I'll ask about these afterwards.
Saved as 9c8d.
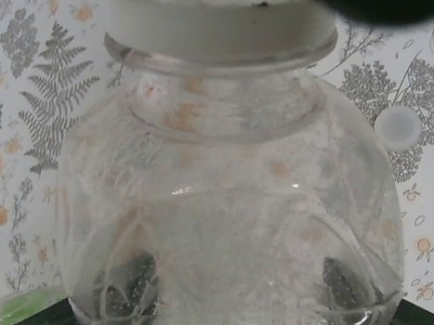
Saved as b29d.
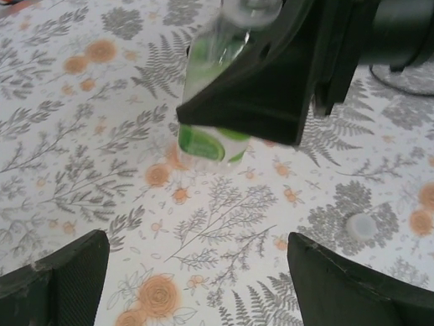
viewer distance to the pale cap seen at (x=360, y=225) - 15.2 inches.
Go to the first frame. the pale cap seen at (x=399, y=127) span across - 1.2 inches.
